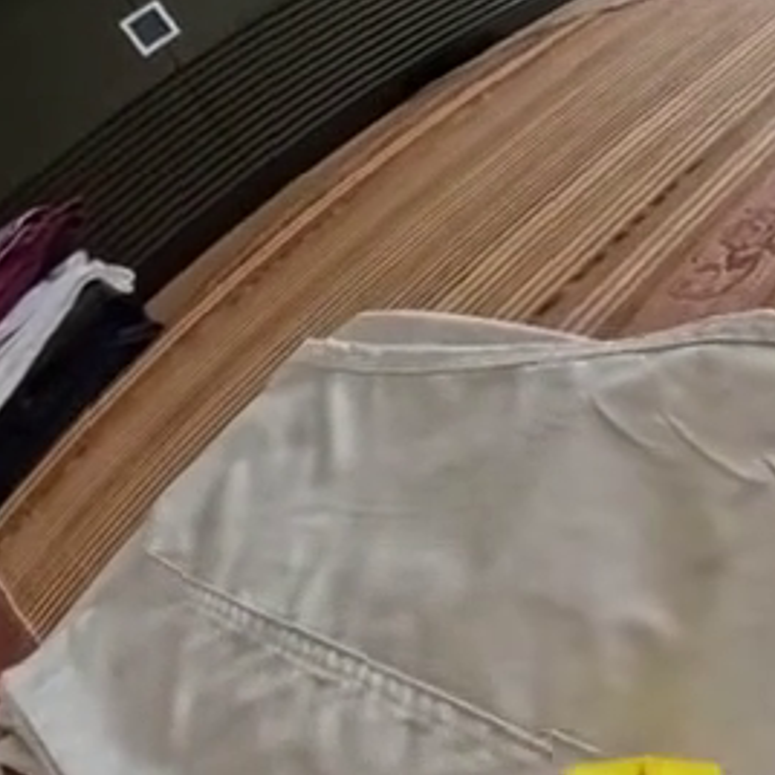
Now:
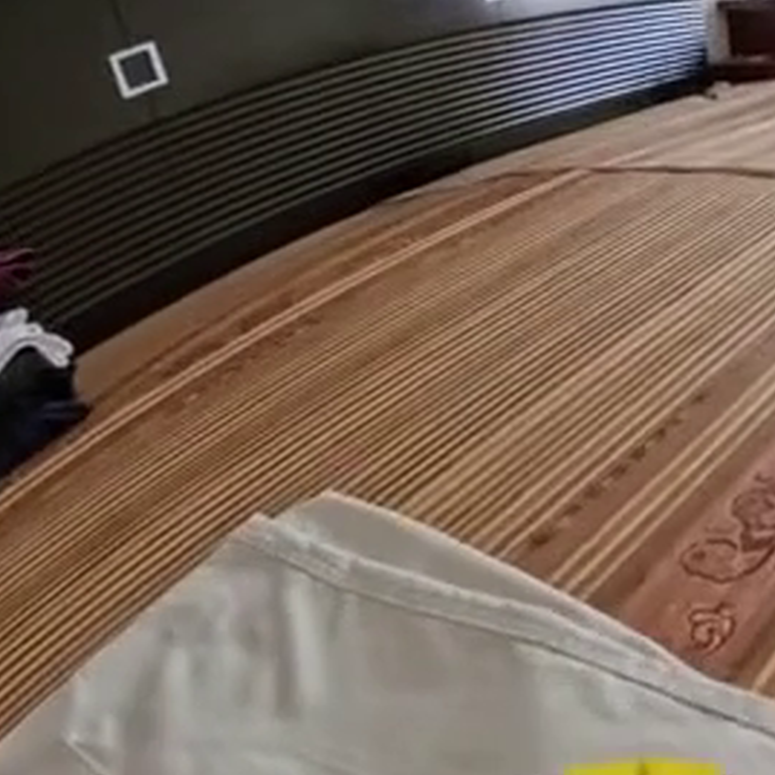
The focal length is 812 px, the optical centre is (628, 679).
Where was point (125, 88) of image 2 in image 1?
[142, 47]
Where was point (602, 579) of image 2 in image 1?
[602, 318]
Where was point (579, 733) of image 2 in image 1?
[557, 429]
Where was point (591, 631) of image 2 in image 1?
[574, 353]
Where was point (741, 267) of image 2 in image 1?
[741, 54]
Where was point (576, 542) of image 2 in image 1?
[580, 297]
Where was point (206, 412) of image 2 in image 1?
[261, 295]
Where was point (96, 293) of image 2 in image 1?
[156, 240]
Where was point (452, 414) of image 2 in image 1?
[472, 235]
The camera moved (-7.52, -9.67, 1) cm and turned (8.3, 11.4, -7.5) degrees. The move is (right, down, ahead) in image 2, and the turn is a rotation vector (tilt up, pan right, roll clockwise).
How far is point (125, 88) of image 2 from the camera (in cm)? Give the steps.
In image 1: (142, 47)
Lens distortion: too large to triangulate
Depth by eye ≈ 100.5 cm
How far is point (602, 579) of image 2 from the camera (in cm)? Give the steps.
In image 1: (602, 318)
Lens distortion: too large to triangulate
Depth by eye ≈ 48.9 cm
